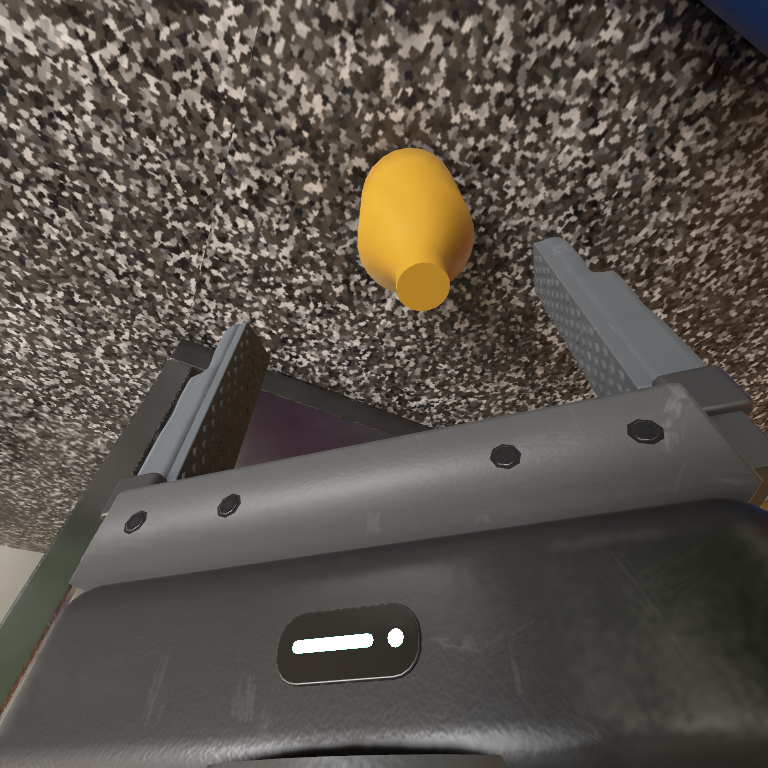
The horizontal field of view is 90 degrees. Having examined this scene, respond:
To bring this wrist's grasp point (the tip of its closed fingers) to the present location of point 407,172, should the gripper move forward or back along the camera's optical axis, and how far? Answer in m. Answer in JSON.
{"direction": "forward", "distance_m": 0.050}

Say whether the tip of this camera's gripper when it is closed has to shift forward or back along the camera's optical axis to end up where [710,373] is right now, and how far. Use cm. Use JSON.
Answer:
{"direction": "back", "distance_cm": 7.7}

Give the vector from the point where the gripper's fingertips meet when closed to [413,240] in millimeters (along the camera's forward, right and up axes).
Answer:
(30, 13, 37)

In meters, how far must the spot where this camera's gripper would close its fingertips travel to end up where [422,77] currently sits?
0.169

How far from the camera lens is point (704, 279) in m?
0.316

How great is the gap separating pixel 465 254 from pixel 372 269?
0.051 meters

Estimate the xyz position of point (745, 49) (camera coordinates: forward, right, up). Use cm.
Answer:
(22.0, 20.6, 19.0)

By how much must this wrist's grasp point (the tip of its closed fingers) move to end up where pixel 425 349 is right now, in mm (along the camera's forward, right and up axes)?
(211, 38, 2)

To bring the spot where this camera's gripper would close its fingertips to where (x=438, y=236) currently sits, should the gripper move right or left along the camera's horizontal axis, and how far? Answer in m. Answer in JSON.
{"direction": "right", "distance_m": 0.025}

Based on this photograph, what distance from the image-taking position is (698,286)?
0.321m

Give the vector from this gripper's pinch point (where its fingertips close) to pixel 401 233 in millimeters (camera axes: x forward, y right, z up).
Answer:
(34, 7, 42)

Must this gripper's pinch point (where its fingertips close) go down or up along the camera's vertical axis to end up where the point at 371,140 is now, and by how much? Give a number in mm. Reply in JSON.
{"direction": "up", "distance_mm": 126}

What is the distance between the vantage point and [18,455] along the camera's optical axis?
0.465 meters

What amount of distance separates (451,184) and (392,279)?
0.062m

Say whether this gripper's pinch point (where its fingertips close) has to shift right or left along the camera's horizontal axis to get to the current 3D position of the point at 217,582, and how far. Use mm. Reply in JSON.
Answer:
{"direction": "left", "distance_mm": 27}

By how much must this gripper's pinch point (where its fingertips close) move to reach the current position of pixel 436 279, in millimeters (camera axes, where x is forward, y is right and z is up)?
(21, 22, 16)

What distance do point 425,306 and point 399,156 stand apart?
11.0 cm

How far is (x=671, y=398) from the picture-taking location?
6.1 cm

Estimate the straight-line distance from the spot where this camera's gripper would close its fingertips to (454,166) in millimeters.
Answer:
164

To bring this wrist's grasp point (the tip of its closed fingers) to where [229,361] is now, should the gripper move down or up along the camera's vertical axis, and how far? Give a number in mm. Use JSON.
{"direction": "down", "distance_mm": 22}
